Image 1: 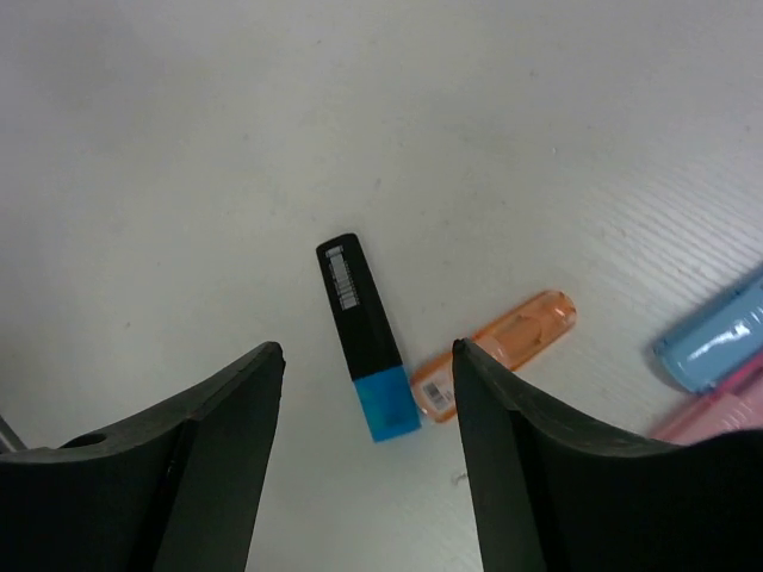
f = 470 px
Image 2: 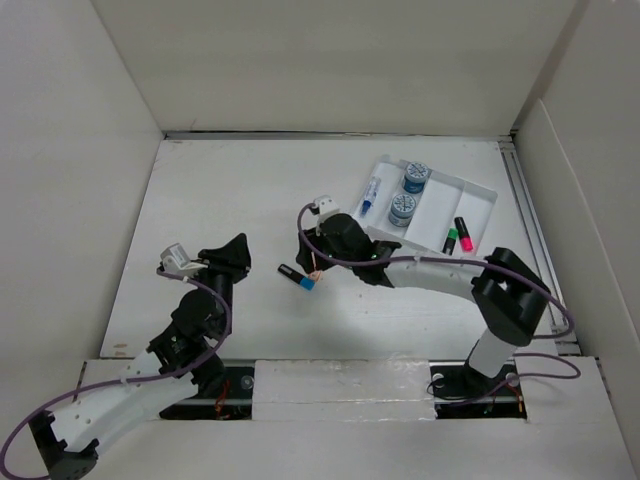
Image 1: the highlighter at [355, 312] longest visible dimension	10 cm
